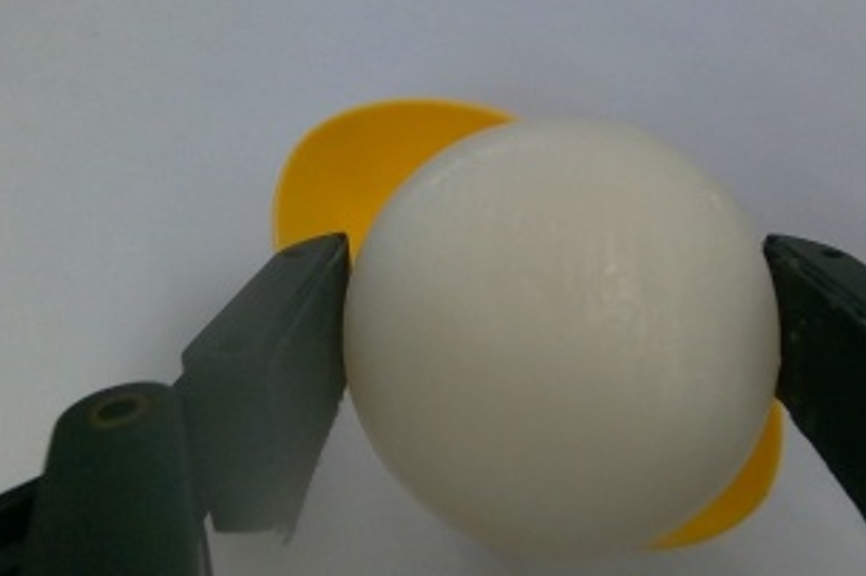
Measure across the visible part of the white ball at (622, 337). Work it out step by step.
Actual size: about 5.8 cm
Edge pixels: (347, 337), (776, 337)
Size in the image = 776 - 347 = 429 px
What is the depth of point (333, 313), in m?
0.089
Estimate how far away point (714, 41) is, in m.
0.214
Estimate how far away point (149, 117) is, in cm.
23.1
